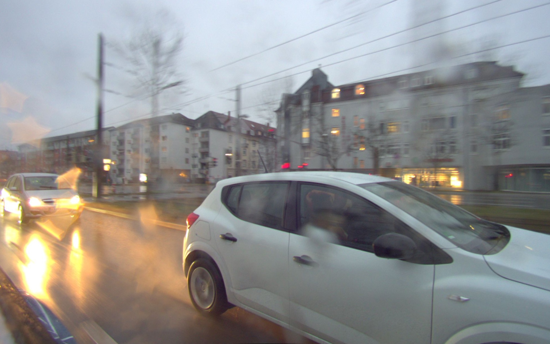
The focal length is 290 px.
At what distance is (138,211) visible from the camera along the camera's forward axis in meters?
10.7

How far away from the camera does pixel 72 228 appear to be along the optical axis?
8.31m

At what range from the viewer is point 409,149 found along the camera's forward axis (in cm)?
4087

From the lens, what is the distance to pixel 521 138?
30.3m

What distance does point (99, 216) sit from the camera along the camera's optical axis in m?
11.2

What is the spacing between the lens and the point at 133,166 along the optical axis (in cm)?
7670

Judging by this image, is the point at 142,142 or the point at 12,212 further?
the point at 142,142

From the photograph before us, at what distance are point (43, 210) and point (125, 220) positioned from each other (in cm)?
288

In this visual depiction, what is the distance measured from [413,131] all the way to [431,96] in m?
40.1

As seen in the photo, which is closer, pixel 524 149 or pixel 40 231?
pixel 40 231

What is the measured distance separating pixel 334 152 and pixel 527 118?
2123cm

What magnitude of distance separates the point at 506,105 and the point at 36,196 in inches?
1651

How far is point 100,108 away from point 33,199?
246 inches

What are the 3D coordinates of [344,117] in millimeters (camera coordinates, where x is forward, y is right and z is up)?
(46185, 11884, 8458)

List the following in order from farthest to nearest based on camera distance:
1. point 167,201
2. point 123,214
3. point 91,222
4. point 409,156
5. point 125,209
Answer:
point 409,156 > point 167,201 > point 125,209 > point 123,214 > point 91,222

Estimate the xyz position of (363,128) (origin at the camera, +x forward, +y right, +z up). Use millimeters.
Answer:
(44562, 14401, 6492)

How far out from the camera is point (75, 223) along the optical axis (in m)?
9.90

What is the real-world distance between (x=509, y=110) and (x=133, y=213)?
38.7m

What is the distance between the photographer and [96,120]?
568 inches

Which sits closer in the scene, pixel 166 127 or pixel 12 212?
pixel 12 212

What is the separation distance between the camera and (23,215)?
31.6 feet

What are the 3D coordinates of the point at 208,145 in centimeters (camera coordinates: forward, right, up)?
(7426, -1620, 640)

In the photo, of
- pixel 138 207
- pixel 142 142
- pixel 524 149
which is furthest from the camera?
pixel 142 142
